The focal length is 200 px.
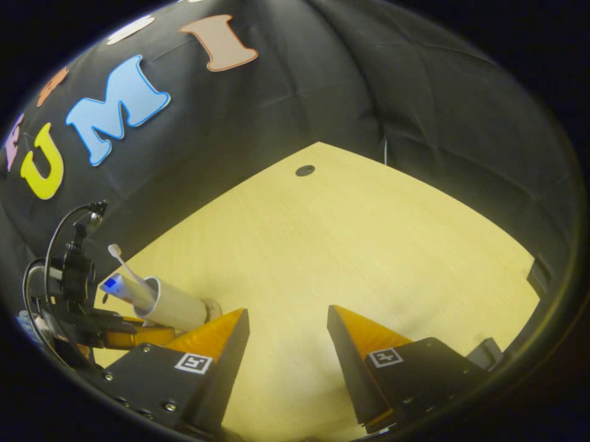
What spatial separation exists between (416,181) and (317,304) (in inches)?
13.32

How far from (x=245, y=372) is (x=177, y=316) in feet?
0.435

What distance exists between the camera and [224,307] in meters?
0.284

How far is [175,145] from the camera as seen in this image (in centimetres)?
46.4

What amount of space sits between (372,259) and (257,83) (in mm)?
610

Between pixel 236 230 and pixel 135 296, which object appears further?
pixel 236 230

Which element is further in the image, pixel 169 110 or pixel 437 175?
pixel 437 175

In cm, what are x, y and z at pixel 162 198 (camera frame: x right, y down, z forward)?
(-42.9, -8.7, 53.5)

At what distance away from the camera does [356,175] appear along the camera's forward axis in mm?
438

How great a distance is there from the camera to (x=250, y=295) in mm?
290

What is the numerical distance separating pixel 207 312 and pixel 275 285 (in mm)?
133

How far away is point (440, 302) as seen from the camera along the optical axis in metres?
0.181

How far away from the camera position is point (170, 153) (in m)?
0.470

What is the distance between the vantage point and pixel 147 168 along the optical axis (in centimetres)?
45.9

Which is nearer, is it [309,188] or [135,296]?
[135,296]

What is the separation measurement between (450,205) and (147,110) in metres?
0.772

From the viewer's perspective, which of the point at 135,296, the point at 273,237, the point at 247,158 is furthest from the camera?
the point at 247,158

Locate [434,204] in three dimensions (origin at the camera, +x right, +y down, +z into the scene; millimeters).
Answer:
(259, -37, 299)

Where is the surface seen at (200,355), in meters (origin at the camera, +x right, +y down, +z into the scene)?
(-0.048, 0.079, 0.070)

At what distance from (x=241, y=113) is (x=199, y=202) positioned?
1.163 feet

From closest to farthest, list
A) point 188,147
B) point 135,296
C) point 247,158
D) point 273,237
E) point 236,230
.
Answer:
1. point 135,296
2. point 273,237
3. point 236,230
4. point 188,147
5. point 247,158

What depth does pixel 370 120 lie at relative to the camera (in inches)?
23.40

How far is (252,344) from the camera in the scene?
222 millimetres
